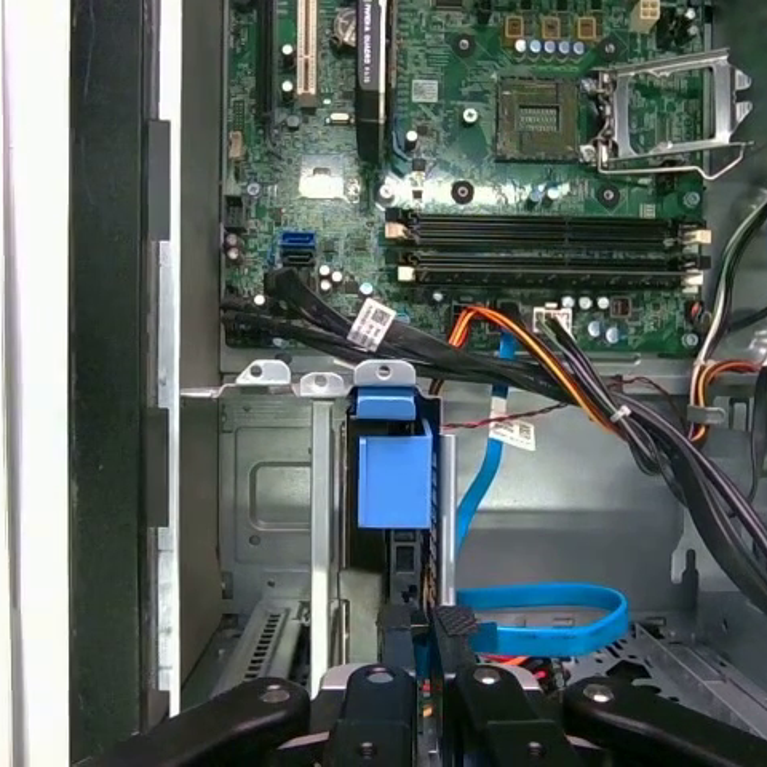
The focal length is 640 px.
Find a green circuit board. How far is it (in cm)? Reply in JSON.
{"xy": [500, 131], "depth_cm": 32.1}
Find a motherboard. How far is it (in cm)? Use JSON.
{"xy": [411, 163], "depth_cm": 32.2}
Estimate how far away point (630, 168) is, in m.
0.32
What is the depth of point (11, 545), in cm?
33.9
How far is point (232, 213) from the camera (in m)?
0.31
